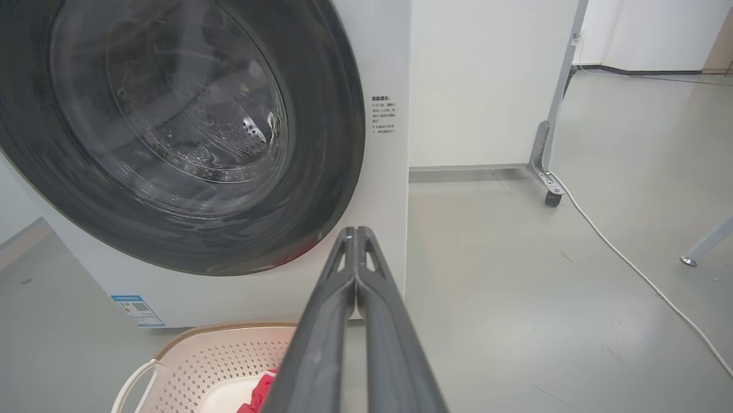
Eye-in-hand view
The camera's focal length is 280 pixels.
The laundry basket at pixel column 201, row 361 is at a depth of 19 inches.
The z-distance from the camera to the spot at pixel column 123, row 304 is 23 inches.
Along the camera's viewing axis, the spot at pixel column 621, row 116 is 64 inches out.
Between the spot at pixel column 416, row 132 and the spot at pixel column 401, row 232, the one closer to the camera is the spot at pixel column 401, row 232.
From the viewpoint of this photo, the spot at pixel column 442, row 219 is 39 inches away.
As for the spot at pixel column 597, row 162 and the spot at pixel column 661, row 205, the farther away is the spot at pixel column 597, row 162.
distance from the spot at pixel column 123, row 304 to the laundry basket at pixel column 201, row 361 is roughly 10 inches
